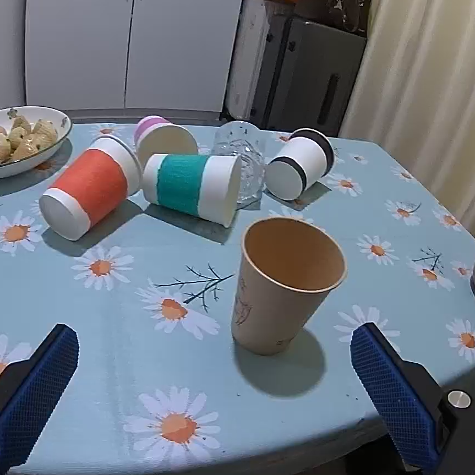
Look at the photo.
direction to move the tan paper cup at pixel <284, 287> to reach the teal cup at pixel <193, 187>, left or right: left
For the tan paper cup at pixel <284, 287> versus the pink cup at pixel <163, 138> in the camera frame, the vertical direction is down.
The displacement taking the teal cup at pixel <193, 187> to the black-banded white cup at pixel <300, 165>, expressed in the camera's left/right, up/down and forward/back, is 12.3 centimeters to the right, 3.7 centimeters up and 6.8 centimeters forward.
